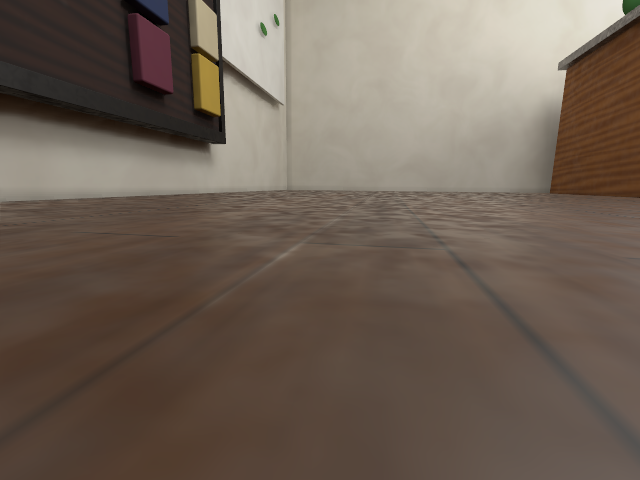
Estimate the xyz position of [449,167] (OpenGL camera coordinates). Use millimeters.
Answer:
(1258, 704, -3007)

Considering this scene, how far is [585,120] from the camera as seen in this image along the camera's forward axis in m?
2.20

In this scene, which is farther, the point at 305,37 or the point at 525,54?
the point at 305,37

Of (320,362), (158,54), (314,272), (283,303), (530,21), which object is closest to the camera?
(320,362)

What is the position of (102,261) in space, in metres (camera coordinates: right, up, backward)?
(-0.150, -0.015, -0.214)

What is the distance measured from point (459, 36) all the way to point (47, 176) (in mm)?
3249

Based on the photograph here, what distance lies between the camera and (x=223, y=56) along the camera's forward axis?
1.84 metres

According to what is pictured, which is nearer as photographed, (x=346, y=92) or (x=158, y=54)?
(x=158, y=54)

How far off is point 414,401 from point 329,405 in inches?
0.85

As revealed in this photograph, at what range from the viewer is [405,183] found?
311.6 centimetres

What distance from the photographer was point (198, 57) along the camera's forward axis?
1.50 m

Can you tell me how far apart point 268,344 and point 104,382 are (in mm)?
46

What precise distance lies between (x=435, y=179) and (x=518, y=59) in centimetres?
121.9

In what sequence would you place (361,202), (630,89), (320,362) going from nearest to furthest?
(320,362) → (361,202) → (630,89)

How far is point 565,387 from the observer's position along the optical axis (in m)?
0.08

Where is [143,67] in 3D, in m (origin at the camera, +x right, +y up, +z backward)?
(-0.663, 0.648, -1.164)

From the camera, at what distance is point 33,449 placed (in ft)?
0.21

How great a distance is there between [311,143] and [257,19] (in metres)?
1.20

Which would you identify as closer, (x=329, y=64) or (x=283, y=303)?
(x=283, y=303)

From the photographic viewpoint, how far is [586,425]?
0.07 metres

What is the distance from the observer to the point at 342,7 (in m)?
2.96

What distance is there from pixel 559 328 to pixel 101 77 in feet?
4.55

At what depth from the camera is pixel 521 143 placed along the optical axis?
2848 millimetres
